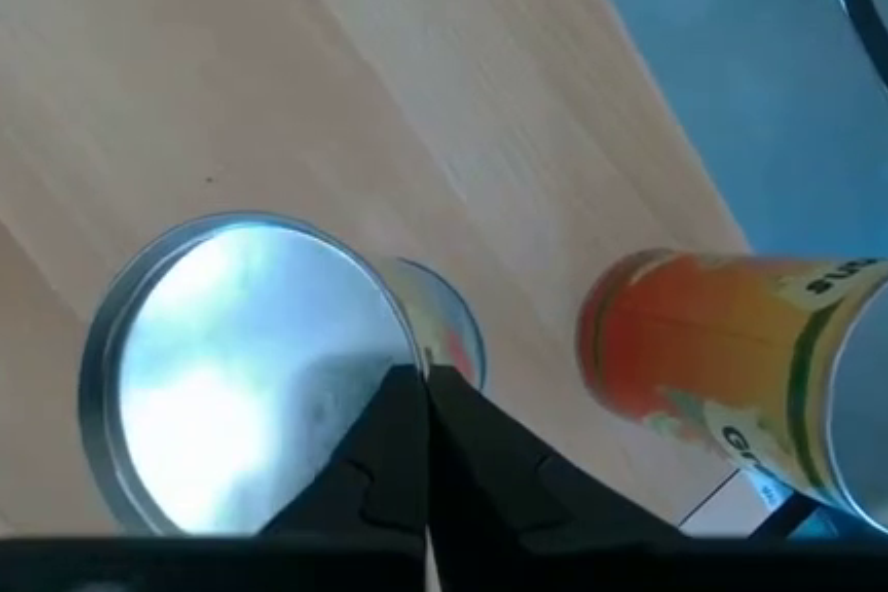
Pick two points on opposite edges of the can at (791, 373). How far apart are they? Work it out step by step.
Physical size ≈ 5.8 cm
Opposite edges: (789, 484), (795, 261)
Size in pixels = √((795 - 789)² + (484 - 261)²) = 223 px
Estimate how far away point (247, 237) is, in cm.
10.8
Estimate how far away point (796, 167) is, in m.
1.425
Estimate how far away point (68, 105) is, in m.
0.202
